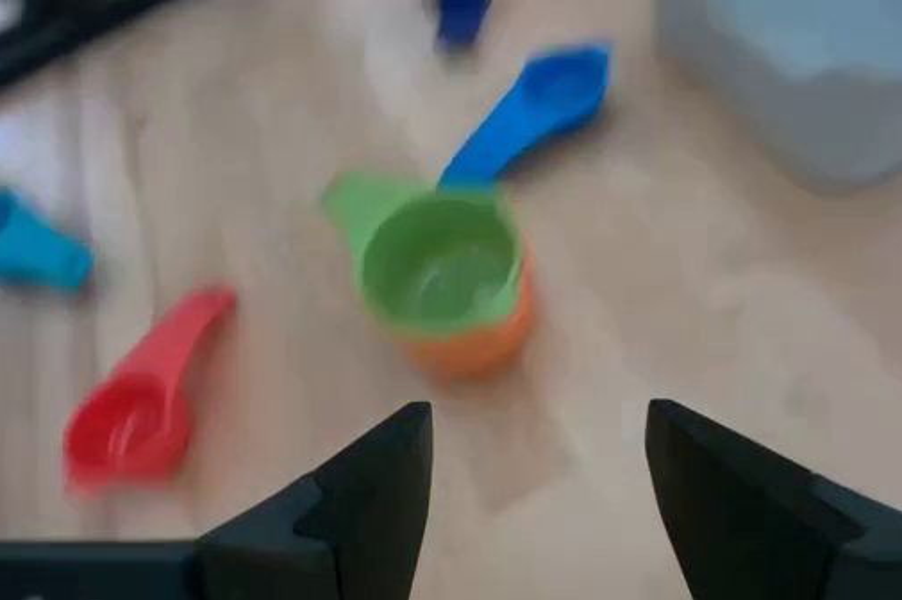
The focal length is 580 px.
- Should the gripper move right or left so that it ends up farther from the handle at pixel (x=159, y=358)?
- right
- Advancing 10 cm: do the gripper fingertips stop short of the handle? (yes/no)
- yes
